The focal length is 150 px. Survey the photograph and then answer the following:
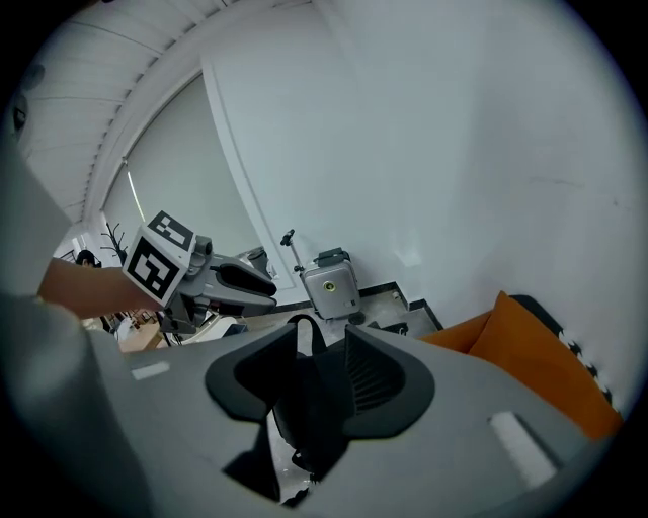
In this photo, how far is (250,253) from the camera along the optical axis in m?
1.427

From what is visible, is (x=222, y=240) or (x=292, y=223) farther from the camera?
(x=222, y=240)

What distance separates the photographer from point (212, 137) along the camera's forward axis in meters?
0.995

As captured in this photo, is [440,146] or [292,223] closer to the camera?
[440,146]

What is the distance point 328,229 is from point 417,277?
74.1 centimetres

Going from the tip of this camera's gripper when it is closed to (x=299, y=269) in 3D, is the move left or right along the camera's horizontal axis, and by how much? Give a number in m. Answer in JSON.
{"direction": "left", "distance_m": 0.164}

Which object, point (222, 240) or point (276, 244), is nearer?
point (276, 244)

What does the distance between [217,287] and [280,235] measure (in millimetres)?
1064

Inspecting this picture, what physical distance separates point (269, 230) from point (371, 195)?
811 mm

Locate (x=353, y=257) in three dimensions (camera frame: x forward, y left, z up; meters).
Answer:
(1.216, -0.246, -0.011)

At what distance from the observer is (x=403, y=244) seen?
1.067 m

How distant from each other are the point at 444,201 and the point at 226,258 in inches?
30.44

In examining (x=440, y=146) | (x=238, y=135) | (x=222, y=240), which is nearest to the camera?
(x=440, y=146)

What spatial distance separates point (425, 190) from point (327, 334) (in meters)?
1.196

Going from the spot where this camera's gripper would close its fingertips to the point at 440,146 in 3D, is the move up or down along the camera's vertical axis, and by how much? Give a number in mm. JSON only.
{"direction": "up", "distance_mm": 472}

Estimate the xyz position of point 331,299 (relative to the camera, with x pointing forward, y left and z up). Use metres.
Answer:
(1.032, -0.058, -0.303)

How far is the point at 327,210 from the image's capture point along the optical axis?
3.529 ft

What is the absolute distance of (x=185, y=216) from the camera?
135.8 centimetres

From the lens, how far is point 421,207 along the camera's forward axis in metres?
0.730

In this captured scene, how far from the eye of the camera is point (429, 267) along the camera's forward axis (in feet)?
2.676

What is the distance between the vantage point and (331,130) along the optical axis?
0.841m

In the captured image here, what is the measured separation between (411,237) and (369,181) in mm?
482

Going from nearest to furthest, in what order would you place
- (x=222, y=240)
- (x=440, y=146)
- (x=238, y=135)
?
(x=440, y=146) < (x=238, y=135) < (x=222, y=240)

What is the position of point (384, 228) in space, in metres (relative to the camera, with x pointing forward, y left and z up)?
(1.088, -0.455, 0.209)

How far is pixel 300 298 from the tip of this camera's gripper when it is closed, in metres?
1.420

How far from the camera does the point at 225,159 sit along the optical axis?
108.8 cm

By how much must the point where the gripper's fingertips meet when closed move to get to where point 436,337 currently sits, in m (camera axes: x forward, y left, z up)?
(0.252, -0.342, -0.187)
